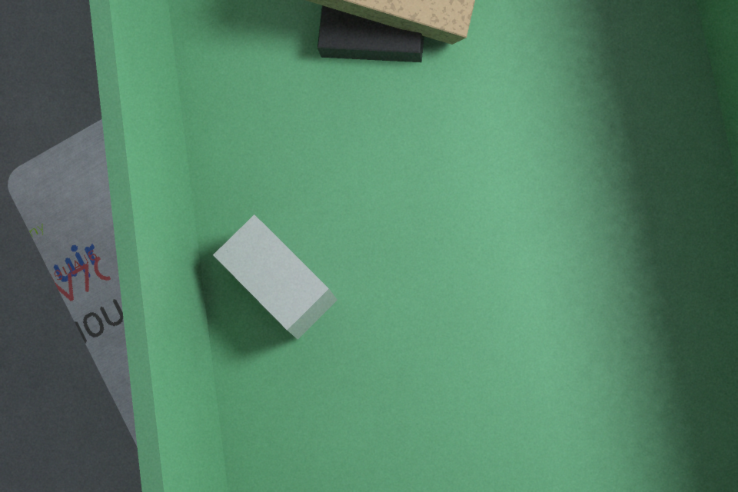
Operator: Camera distance of point (167, 383)?
Robot: 0.759 metres
Operator: Depth reading at point (218, 62)?
Robot: 0.942 metres
Operator: Determine the distance from the block near (275, 277) to point (323, 112).
Robot: 0.137 metres
Operator: Camera distance of point (324, 108)?
Robot: 0.925 metres
Operator: What's the depth of the block near (275, 277) in this frame?
Robot: 0.858 metres
Operator: Estimate how far point (725, 423) lies from point (167, 383) in the physical scene.
Robot: 0.365 metres
